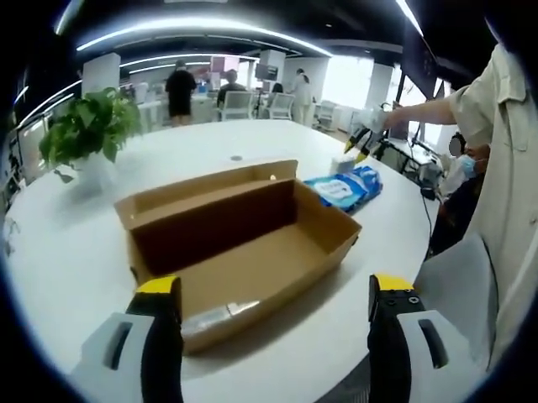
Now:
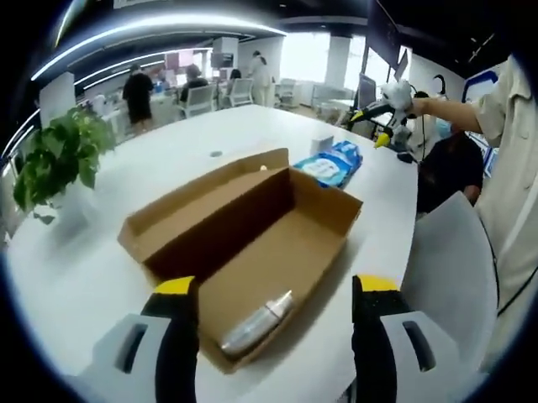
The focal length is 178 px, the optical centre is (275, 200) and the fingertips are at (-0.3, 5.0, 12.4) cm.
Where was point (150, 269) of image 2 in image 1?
[135, 238]
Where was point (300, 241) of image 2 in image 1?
[294, 255]
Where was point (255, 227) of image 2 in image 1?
[250, 230]
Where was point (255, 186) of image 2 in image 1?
[253, 190]
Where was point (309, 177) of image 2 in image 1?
[313, 193]
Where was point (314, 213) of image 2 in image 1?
[313, 231]
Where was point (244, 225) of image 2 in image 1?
[237, 225]
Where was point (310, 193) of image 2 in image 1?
[311, 209]
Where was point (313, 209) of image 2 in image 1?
[312, 226]
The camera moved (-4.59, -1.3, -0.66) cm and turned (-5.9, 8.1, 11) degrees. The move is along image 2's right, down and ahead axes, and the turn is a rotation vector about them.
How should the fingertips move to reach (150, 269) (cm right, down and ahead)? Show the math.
In image 1: (135, 238)
Lens distortion: too large to triangulate
Estimated depth: about 16.1 cm
Right of the camera: about -15.0 cm
Down from the camera: about 8.3 cm
Offset = (right, down, depth) - fingertips = (-15.0, 8.3, 16.1) - (-0.3, 5.0, 12.4) = (-14.7, 3.3, 3.7) cm
Between the fingers? no
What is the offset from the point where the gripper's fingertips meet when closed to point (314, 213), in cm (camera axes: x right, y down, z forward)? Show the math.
In image 1: (313, 231)
Lens distortion: small
With the camera's turn undone = (313, 231) rotated by (5.9, -8.1, -11) degrees = (290, 207)
Shift in x = 290 - 314 = -24 px
Pixels from centre = 290 - 275 = 15 px
Depth = (focal length * move right - pixels from centre * move ahead) / shift = (178 * (-4.59) - 15 * (-0.66)) / (-24) = (-817.02 - (-9.9)) / (-24) = -807.12 / (-24) = 33.6 cm
Right of the camera: about 7.5 cm
Down from the camera: about 2.6 cm
Offset = (right, down, depth) - fingertips = (7.5, 2.6, 33.6) - (-0.3, 5.0, 12.4) = (7.8, -2.4, 21.2) cm
Between the fingers? no
